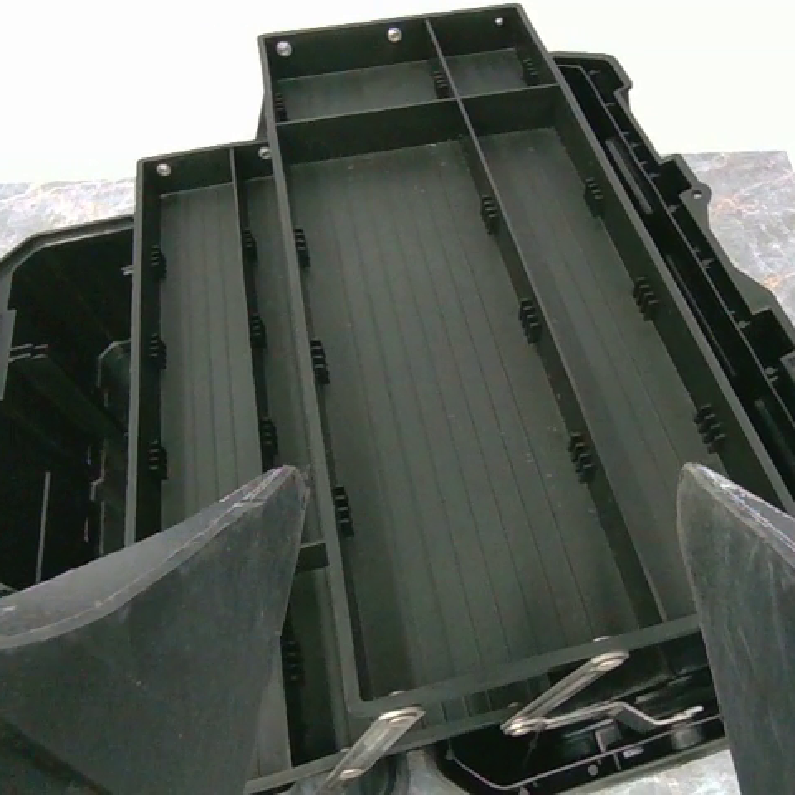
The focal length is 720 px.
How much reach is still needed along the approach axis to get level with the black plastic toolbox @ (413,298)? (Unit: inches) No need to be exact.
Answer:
6in
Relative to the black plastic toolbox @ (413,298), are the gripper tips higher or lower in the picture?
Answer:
Lower
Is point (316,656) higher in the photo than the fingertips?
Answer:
No
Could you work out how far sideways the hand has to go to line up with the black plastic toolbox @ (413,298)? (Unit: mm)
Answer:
Left 36mm
